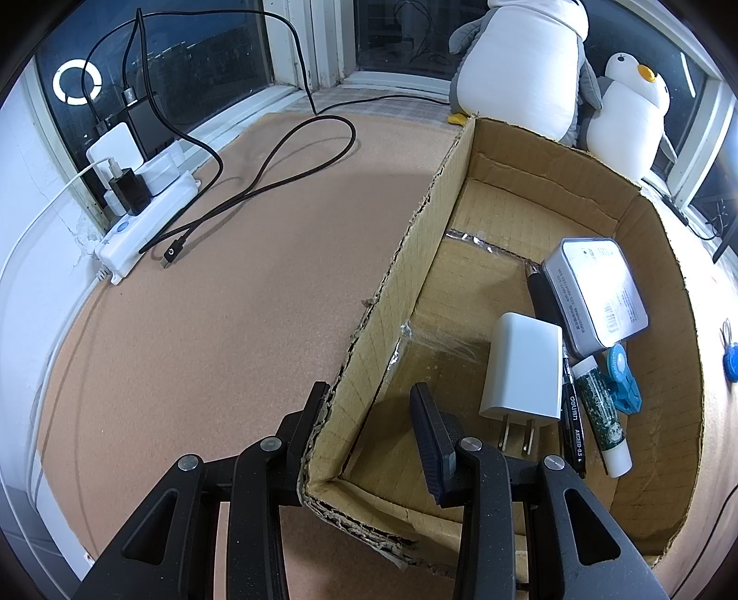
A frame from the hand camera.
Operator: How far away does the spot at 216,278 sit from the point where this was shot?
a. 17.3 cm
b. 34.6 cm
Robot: a
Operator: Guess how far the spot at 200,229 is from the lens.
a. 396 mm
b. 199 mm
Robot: b
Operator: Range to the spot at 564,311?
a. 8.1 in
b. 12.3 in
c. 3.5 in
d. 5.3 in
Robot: d
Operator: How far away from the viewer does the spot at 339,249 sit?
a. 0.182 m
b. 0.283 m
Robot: a
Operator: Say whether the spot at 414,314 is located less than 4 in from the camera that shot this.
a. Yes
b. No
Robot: b
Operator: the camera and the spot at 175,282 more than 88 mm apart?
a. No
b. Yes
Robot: b
